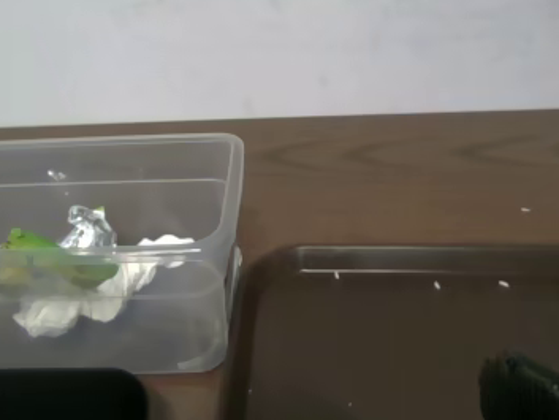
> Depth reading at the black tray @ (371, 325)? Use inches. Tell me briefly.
Somewhere near 12.7 inches.
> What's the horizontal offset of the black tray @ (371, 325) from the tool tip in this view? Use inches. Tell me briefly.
3.3 inches to the right, approximately.
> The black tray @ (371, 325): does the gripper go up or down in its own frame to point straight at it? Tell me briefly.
The gripper should go down.
